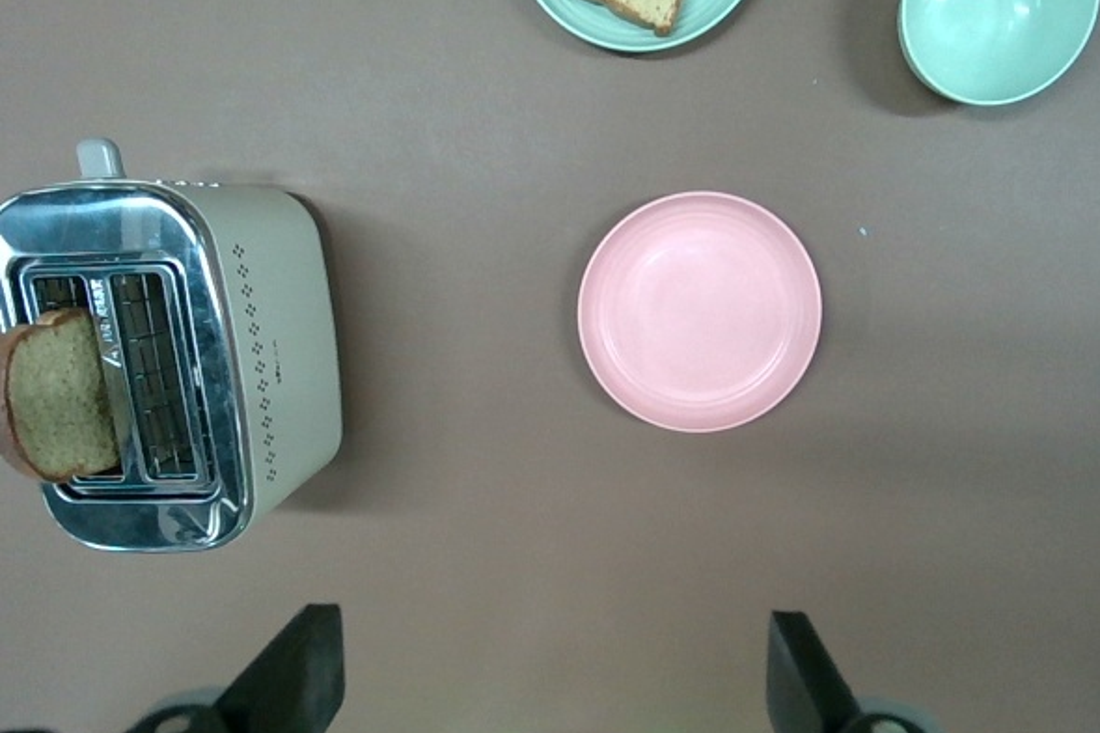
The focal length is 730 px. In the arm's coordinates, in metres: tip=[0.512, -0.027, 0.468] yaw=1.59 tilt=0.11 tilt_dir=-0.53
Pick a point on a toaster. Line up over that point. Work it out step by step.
Toaster: pixel (200, 276)
Where the gripper would land: (622, 349)
Gap right in the picture ≈ -0.262 m
Gap up in the picture ≈ 0.074 m
Picture right, in the arm's axes = (cos(yaw), sin(yaw)) = (cos(1.59), sin(1.59)) = (-0.019, 1.000)
Picture up, in the arm's axes = (-sin(yaw), cos(yaw)) = (-1.000, -0.019)
Move = gap right · picture right + gap up · picture up = -0.262 · (-0.019, 1.000) + 0.074 · (-1.000, -0.019) = (-0.069, -0.263) m
Goal = tip + move = (0.512, -0.027) + (-0.069, -0.263) = (0.443, -0.290) m
Distance to move = √((-0.069)² + (-0.263)²) = 0.272 m
Lined up to begin with (within 0.02 m)? 0.272 ≥ 0.02, so no
